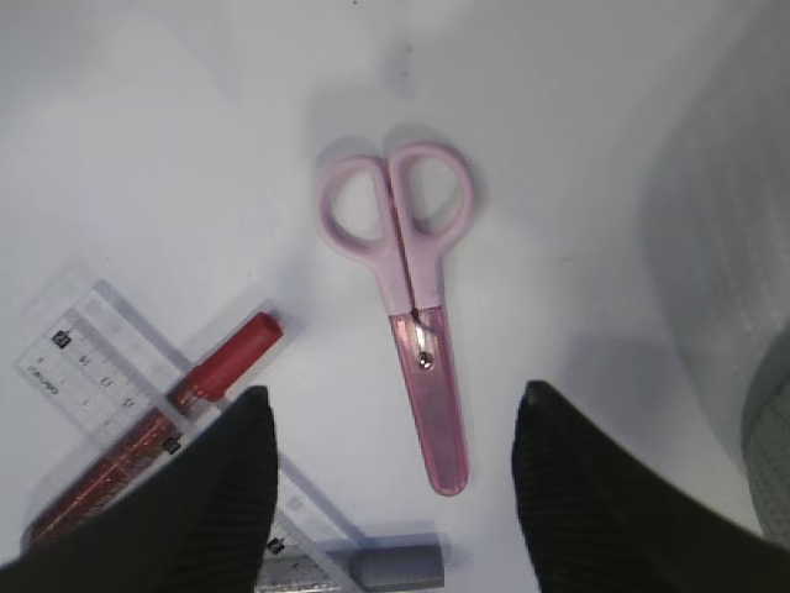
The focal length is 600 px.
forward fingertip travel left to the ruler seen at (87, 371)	7 cm
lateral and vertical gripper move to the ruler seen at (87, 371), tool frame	10 cm to the left, 4 cm down
